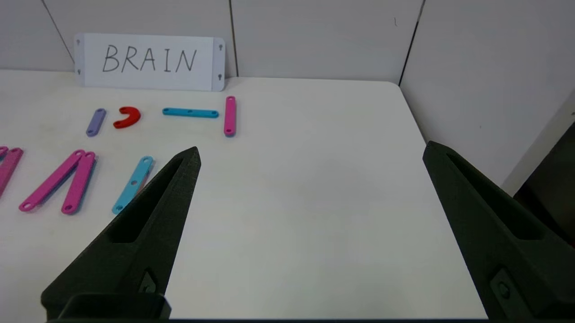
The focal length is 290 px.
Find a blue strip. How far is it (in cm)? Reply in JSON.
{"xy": [170, 111], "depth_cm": 59.0}
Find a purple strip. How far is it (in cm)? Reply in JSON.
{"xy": [96, 121], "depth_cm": 56.4}
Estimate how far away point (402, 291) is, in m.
0.34
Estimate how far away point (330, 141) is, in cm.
54.3
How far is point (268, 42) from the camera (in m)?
0.66
